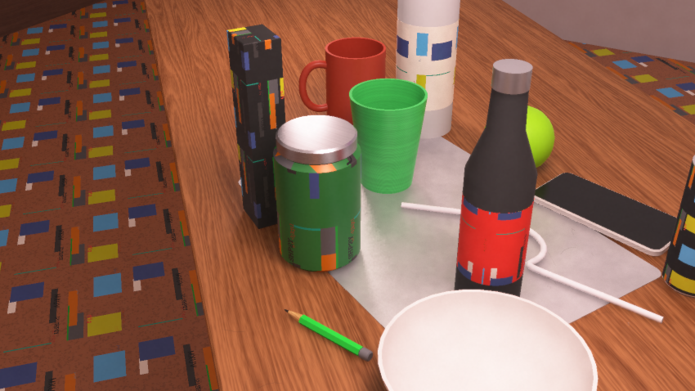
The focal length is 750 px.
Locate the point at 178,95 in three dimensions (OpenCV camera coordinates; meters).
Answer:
(-0.248, -0.147, 1.104)

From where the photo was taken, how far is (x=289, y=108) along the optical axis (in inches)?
41.82

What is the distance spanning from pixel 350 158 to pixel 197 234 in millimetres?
209

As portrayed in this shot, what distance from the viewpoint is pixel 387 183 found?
0.85 metres

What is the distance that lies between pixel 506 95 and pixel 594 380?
0.22m

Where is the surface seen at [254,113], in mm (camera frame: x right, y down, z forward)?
(-91, -80, 733)

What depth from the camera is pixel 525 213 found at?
624 mm

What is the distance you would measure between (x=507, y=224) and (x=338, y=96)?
15.95 inches

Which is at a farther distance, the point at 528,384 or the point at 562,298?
the point at 562,298

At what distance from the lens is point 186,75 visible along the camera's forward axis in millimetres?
1167

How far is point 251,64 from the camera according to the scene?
707 mm

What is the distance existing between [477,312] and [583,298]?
0.12 metres

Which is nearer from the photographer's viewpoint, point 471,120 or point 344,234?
point 344,234

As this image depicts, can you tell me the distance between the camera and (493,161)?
0.60 meters

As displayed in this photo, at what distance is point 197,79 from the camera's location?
1.15 metres

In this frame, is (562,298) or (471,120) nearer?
(562,298)

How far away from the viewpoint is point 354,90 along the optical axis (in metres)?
0.84

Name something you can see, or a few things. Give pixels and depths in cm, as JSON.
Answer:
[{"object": "bottle", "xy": [499, 189], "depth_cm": 60.5}, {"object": "box", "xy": [257, 115], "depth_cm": 73.6}, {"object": "cup", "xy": [387, 131], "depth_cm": 80.9}]
